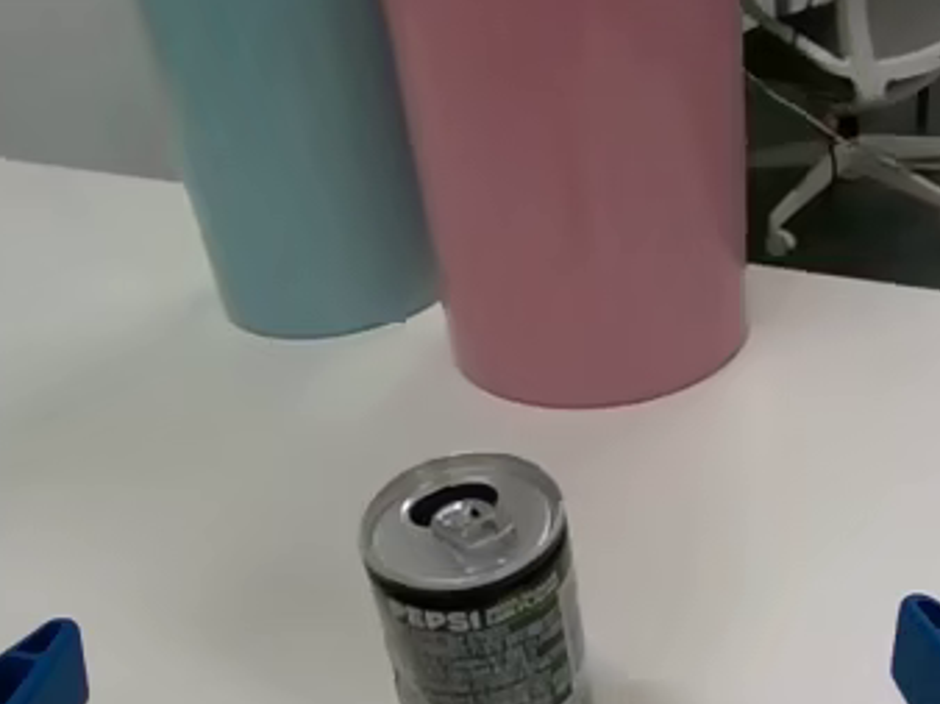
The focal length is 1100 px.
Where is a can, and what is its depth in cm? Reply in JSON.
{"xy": [490, 660], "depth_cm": 26.3}
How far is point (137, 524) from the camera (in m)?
0.47
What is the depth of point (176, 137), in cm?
58.2
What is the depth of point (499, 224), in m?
0.47
